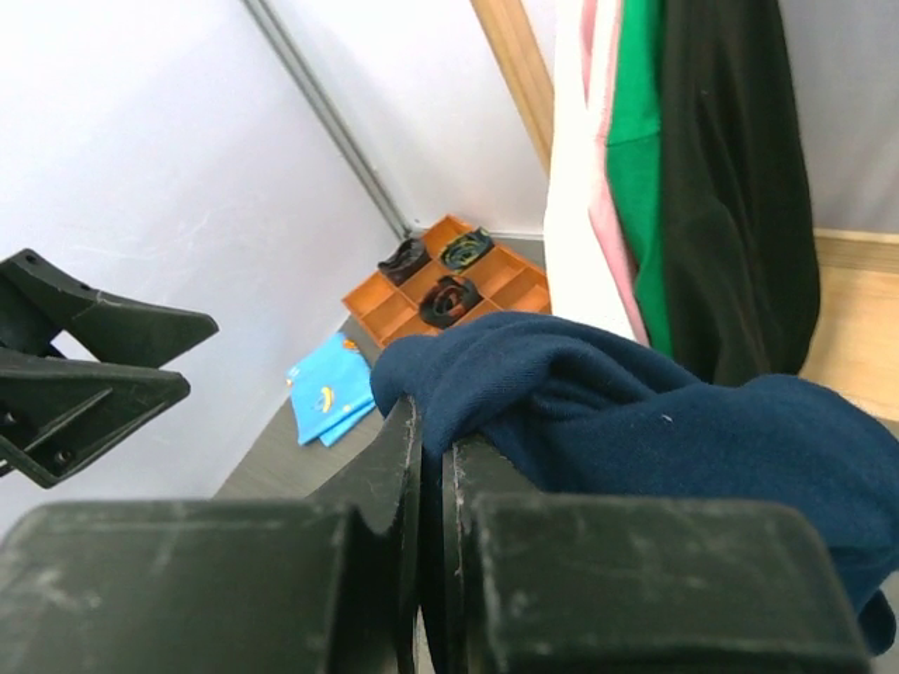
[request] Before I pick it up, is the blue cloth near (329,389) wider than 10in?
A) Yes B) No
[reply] B)
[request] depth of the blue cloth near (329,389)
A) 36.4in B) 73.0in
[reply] A)
